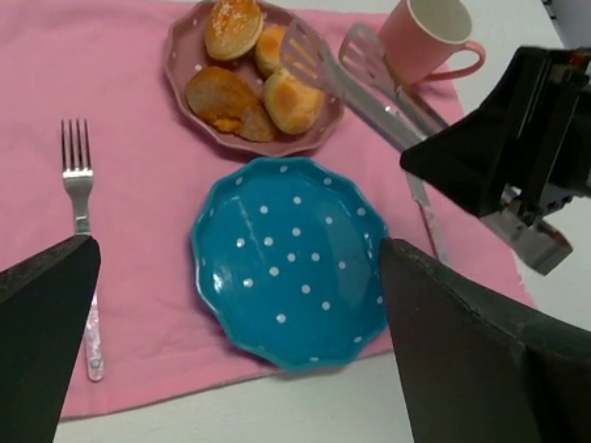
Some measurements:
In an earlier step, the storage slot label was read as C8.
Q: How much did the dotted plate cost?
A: I can't tell the plate's price from the photo.
Q: Could you tell me how far apart pixel (164, 366) and pixel (265, 254) really are?
A: 12.9 cm
Q: Is the blue plate near (291, 265) more than 120 cm from where the picture was taken?
A: Nope
Q: I'm wondering how far the blue plate near (291, 265) is from pixel (126, 433).
A: 19.2 cm
Q: Now find how far pixel (123, 159) is from pixel (544, 87).
A: 33.3 cm
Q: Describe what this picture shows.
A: A table is set with a pink cloth, a blue plate with white dots, a fork, a pink cup and a pink dish of bread-like food, while dark gripper parts and metal tongs reach in over it.
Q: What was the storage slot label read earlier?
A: The storage slot label was C8.
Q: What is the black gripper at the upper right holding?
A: It is holding a pair of metal tongs.
